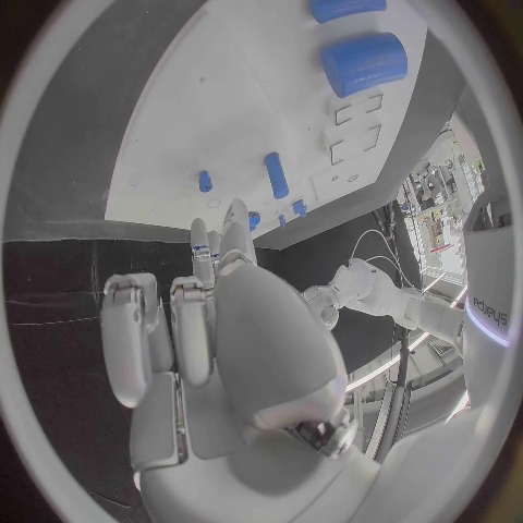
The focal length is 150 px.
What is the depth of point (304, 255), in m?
0.89
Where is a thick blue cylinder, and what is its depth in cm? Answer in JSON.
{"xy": [280, 190], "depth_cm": 13.8}
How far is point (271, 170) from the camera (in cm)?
14.1
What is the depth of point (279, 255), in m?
0.97
